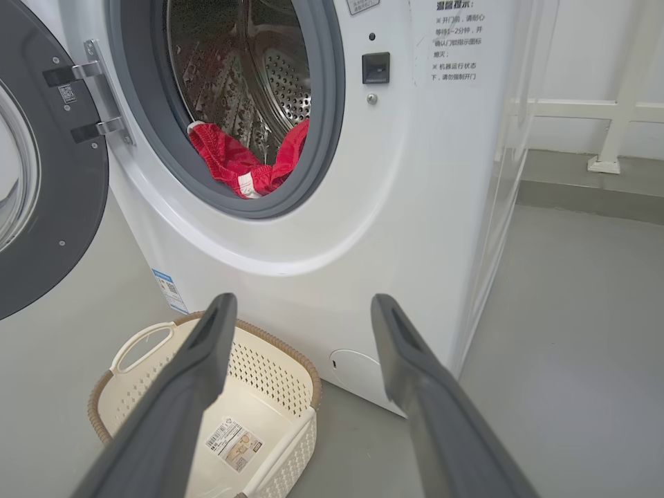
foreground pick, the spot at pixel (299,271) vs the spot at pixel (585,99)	The spot at pixel (299,271)
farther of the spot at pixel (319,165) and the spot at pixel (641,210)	The spot at pixel (641,210)
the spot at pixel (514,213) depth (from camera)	985mm
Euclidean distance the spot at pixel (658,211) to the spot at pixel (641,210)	32mm
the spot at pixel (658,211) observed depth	880mm
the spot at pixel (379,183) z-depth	320mm
